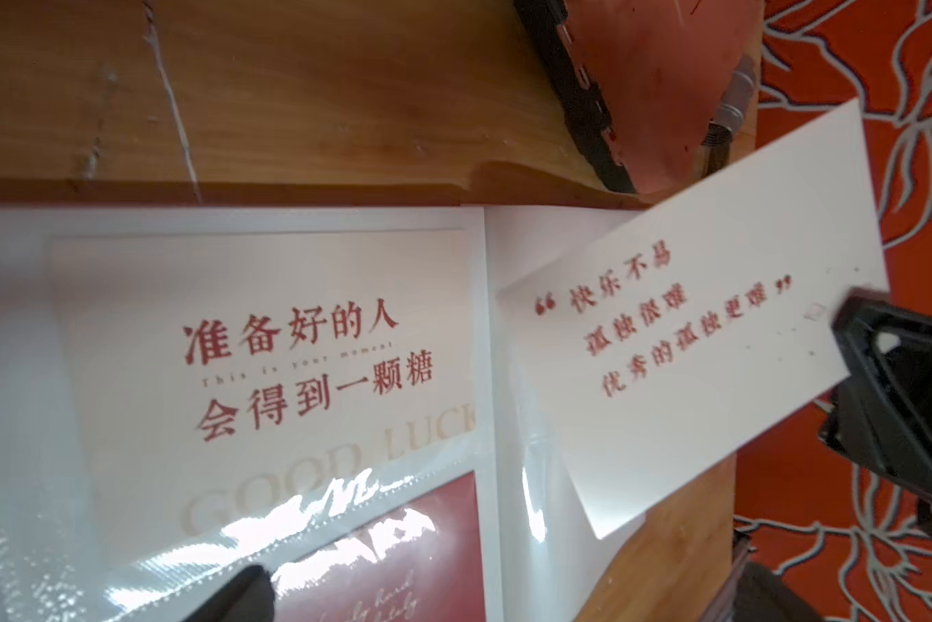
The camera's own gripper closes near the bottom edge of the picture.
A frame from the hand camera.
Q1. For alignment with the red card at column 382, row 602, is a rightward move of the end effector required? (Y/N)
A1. N.

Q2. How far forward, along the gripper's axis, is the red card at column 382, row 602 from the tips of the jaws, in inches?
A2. 2.8 in.

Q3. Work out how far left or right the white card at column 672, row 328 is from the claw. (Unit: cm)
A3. 6.3 cm to the right.

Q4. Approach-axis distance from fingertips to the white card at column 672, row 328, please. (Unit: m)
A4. 0.091 m.

